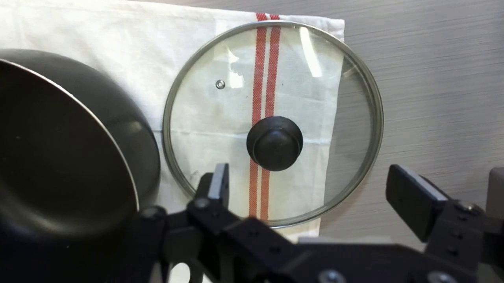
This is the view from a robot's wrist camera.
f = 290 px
closer to camera: the black pot or the dark knob?
dark knob
Wider than 30 mm? I mean the dark knob.
Yes
